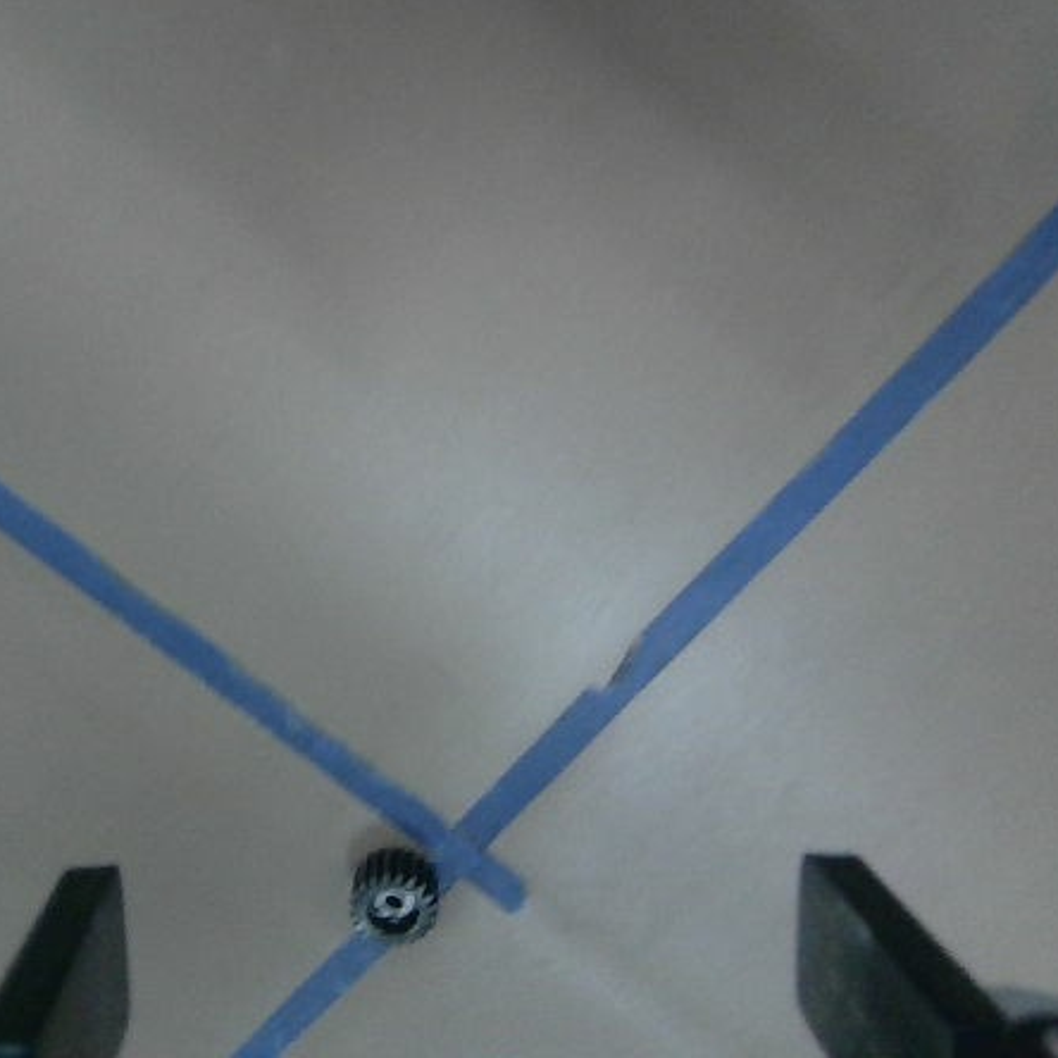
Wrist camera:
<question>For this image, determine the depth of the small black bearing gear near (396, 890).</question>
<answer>28.0cm</answer>
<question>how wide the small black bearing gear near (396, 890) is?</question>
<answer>2.2cm</answer>
